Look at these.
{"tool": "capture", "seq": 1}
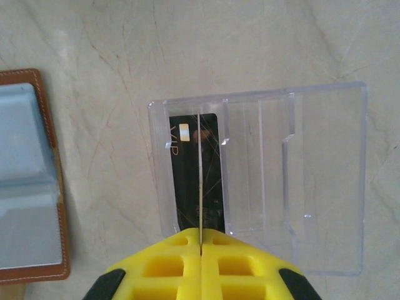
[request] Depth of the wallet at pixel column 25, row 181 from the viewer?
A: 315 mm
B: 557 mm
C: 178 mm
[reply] C
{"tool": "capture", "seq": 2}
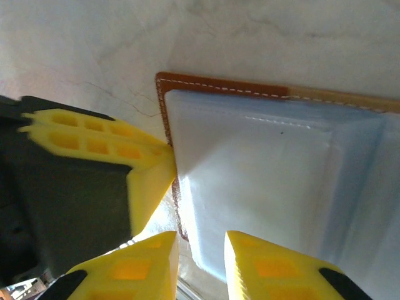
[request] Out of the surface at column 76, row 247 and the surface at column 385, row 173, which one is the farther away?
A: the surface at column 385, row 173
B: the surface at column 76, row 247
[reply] B
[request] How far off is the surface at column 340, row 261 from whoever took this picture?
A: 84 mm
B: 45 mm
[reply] A
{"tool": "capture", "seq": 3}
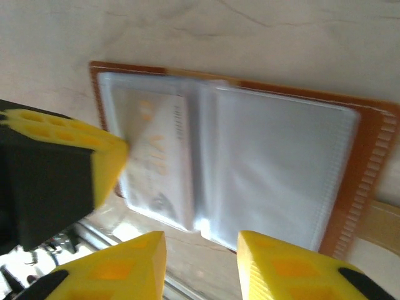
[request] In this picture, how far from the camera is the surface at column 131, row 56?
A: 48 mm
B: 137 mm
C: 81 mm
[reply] B
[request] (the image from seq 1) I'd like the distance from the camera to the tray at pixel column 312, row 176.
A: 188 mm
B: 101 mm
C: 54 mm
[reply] A
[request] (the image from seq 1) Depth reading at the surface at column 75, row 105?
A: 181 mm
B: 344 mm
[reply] A
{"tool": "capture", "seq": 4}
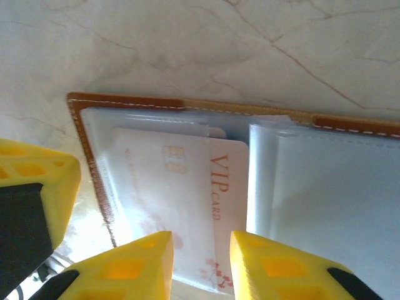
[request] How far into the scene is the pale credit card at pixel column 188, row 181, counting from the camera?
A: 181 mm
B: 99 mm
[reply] B
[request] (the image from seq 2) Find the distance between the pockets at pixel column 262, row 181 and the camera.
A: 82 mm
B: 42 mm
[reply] A
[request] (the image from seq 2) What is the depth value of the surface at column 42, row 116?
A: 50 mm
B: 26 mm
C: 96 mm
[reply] C
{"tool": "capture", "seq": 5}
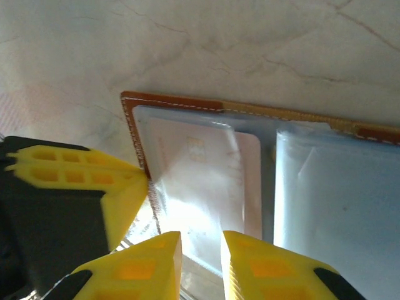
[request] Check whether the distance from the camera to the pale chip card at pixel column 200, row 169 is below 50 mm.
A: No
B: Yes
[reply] A
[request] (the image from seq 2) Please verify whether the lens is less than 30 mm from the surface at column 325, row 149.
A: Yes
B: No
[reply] B
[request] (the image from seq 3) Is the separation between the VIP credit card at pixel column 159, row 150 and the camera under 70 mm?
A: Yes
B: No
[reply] B
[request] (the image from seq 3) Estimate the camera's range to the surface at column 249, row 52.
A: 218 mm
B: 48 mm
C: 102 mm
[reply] C
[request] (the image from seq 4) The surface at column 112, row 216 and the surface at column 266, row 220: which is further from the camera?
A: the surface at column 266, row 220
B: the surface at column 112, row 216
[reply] B
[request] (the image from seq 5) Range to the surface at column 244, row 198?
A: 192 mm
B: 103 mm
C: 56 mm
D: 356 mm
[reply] B
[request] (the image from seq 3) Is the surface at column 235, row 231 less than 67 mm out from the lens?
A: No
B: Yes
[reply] A
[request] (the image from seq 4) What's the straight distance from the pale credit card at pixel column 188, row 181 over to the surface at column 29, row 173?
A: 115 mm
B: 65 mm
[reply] B
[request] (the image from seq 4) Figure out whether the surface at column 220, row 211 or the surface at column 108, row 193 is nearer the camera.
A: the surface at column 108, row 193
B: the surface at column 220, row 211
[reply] B
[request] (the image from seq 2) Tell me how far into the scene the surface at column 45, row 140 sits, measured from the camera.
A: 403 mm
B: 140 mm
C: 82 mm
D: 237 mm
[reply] C
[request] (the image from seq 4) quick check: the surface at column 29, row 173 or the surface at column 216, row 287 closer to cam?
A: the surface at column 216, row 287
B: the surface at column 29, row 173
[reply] B
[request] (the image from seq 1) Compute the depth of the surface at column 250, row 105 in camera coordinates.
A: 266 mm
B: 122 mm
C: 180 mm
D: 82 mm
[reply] C
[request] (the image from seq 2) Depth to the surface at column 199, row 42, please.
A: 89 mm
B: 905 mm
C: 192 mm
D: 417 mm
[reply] A
